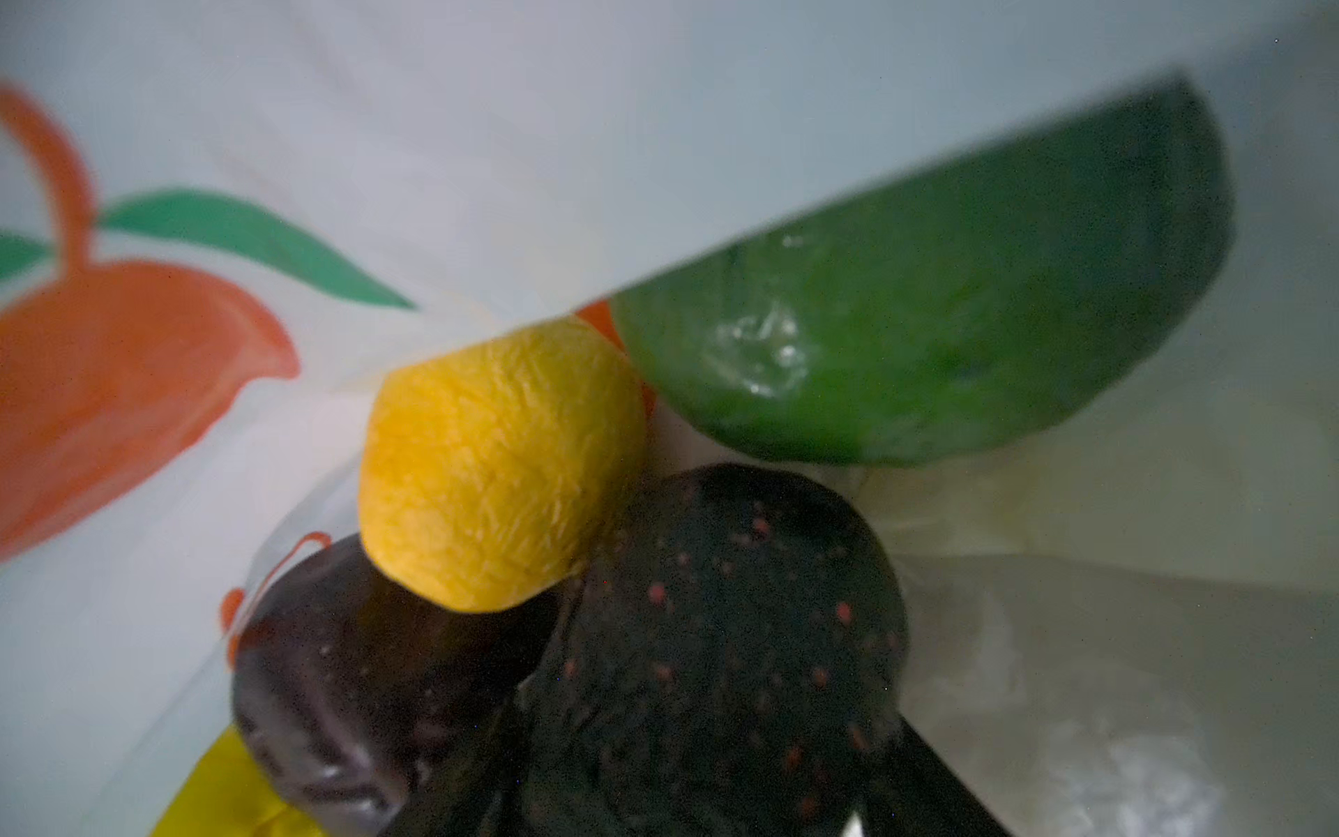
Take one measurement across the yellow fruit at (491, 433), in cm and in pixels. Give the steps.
Actual size ≈ 3.9 cm
Edges: (464, 349), (543, 589)
Size in the image = √((543 - 464)² + (589 - 349)²) = 253 px
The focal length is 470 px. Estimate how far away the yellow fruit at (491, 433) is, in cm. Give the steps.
Distance from the camera = focal length × actual size / size in the image = 470 × 3.9 / 253 = 7.2 cm
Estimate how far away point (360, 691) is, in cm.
8.3
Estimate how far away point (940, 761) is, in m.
0.071
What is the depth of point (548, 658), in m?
0.075
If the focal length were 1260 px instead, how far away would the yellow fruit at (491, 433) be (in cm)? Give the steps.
Distance from the camera = focal length × actual size / size in the image = 1260 × 3.9 / 253 = 19.4 cm
